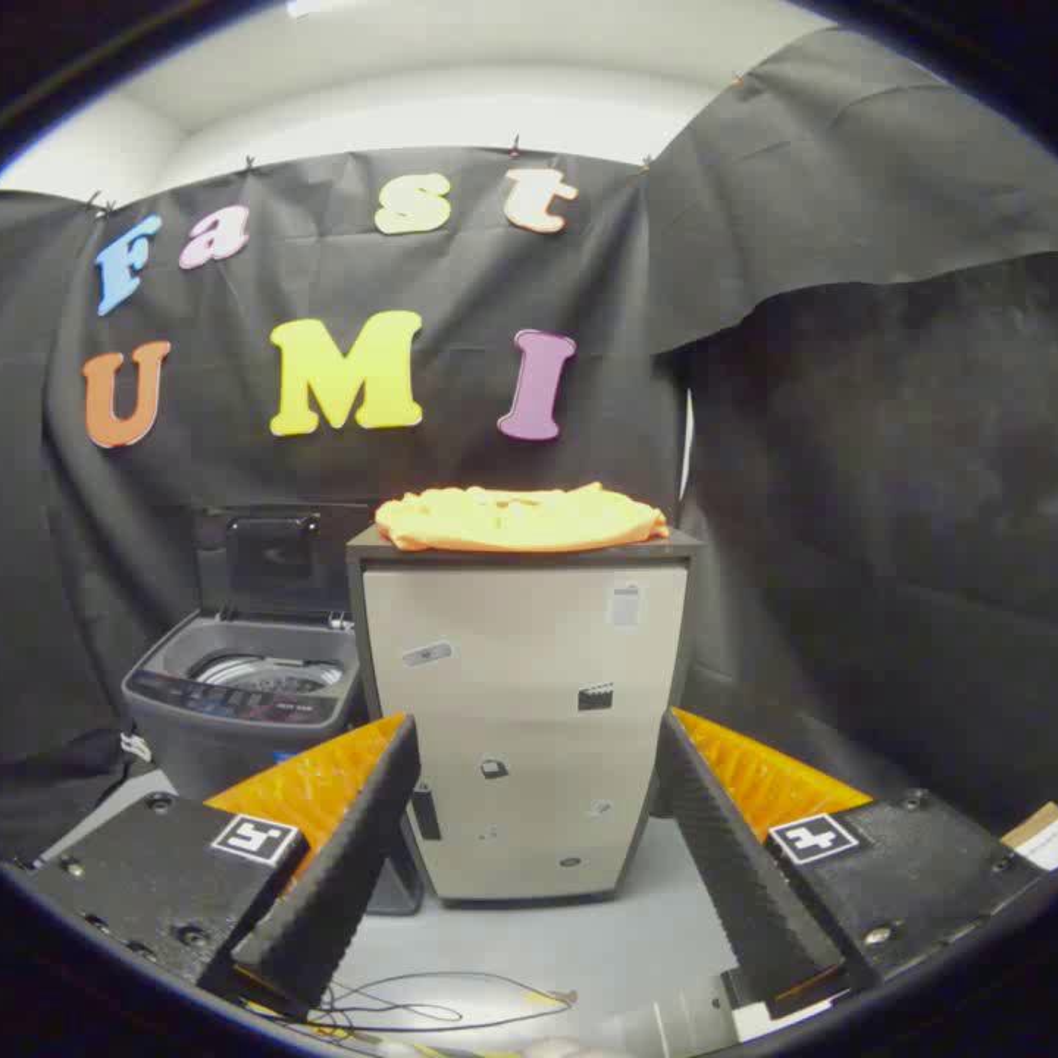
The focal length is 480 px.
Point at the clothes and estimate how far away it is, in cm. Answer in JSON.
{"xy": [519, 517], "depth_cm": 54.4}
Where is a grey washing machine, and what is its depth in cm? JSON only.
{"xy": [246, 704], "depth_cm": 50.0}
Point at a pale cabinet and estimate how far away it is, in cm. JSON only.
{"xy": [526, 722], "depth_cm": 50.9}
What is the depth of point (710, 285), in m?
0.760
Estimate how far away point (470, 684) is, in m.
0.486
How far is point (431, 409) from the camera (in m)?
1.021
